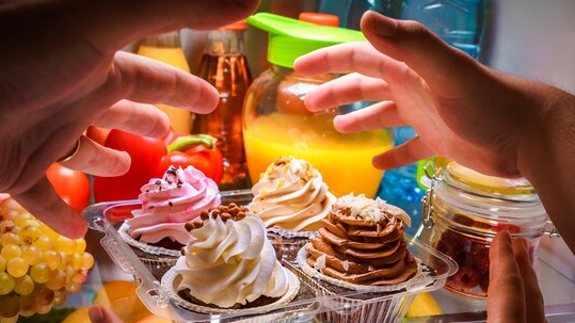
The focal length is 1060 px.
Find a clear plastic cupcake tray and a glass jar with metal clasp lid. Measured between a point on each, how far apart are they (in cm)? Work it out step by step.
Clear plastic cupcake tray: at (280, 312), depth ~ 66.3 cm
Glass jar with metal clasp lid: at (478, 221), depth ~ 75.3 cm
Difference in the image plane ~ 15.2 cm
Depth difference = 75.3 - 66.3 = 9.0 cm
Straight-line distance = sqrt(difference in the image plane**2 + depth difference**2) = sqrt(15.2**2 + 9.0**2) = 17.7 cm
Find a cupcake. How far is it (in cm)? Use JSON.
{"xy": [232, 286], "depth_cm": 66.5}
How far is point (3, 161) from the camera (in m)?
0.605
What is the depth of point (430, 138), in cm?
75.3
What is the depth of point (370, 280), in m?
0.698
